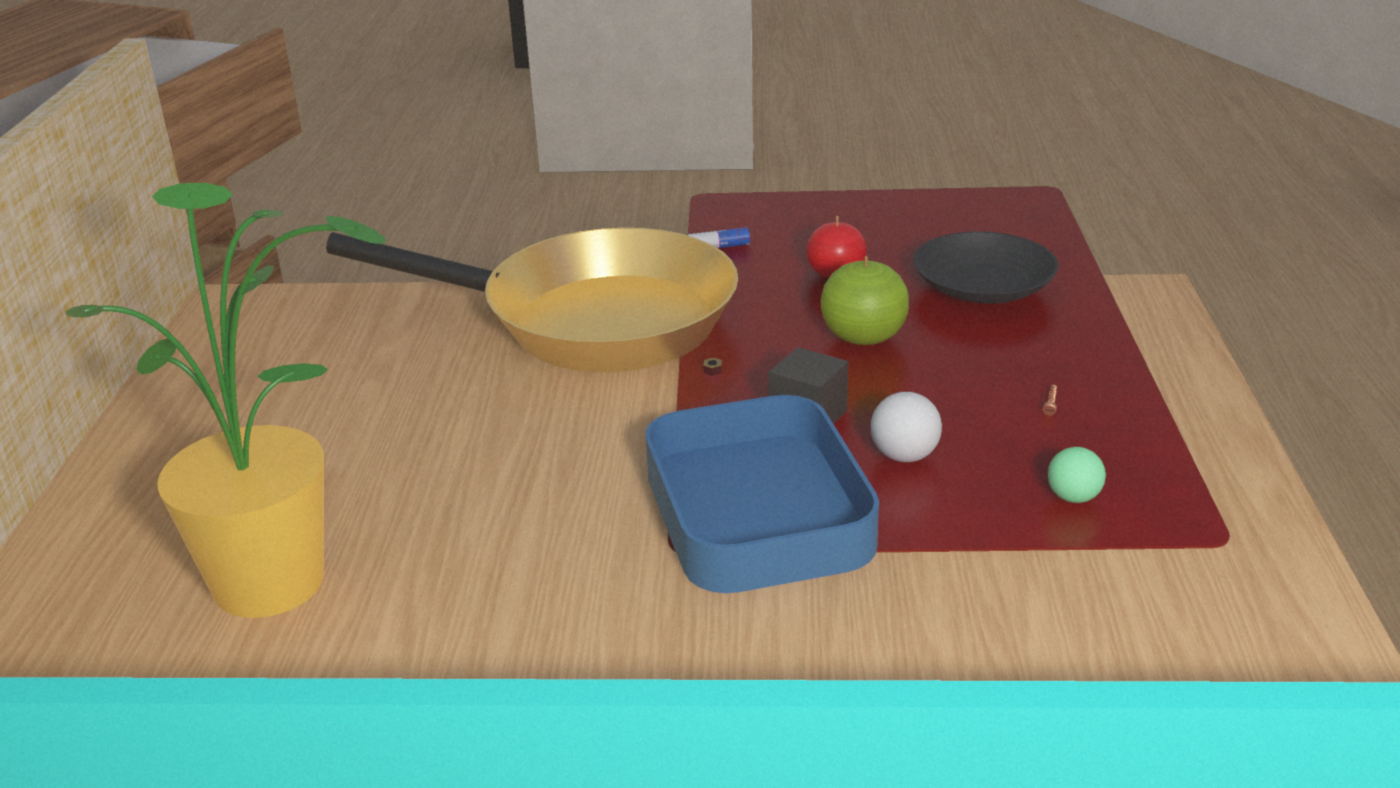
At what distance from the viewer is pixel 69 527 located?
3.687 feet

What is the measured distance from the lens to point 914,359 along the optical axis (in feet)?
4.271

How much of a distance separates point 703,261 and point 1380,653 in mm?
717

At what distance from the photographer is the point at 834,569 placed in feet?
3.401

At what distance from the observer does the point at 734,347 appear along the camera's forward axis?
133.1 centimetres

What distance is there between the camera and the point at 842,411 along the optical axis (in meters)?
1.222

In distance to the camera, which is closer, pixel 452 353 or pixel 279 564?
pixel 279 564

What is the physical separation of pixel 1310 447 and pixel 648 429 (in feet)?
5.178

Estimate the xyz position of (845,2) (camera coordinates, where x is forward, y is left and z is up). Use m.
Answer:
(4.569, -0.465, 1.252)

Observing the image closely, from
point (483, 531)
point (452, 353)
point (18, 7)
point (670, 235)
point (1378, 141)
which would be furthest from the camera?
point (1378, 141)

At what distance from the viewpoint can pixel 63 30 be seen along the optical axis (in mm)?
1863

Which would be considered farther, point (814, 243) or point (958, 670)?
point (814, 243)

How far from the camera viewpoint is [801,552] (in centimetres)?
102.1

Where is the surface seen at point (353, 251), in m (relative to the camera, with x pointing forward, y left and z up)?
(1.391, 0.337, 0.139)

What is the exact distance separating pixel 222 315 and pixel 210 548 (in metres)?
0.163

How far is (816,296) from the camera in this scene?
1414 mm

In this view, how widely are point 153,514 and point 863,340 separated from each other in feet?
2.047
